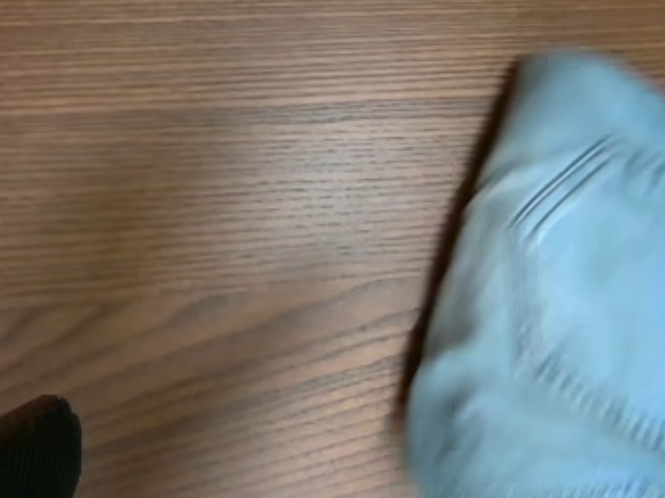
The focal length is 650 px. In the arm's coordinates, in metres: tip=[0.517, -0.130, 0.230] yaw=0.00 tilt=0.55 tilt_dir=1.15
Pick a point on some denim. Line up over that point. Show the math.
Denim: pixel (660, 264)
Where the gripper would land: (274, 291)
Gap right in the image ≈ 0.209 m
Gap up in the image ≈ 0.014 m
Image right, in the arm's axes = (cos(yaw), sin(yaw)) = (cos(0.00), sin(0.00)) = (1.000, 0.000)
Image up, in the arm's axes = (-sin(yaw), cos(yaw)) = (0.000, 1.000)
Move = gap right × image right + gap up × image up = 0.209 × (1.000, 0.000) + 0.014 × (0.000, 1.000) = (0.209, 0.014) m
New position = tip + move = (0.517, -0.130) + (0.209, 0.014) = (0.726, -0.116) m
Length of the move = √(0.209² + 0.014²) = 0.209 m
Lined up before moving (within 0.02 m)? 0.209 ≥ 0.02, so no
